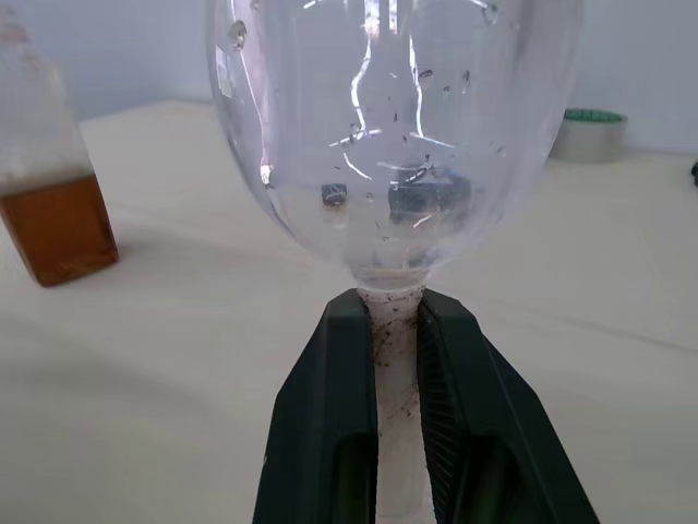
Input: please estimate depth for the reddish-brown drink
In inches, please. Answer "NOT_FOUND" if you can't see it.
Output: 10.7 inches
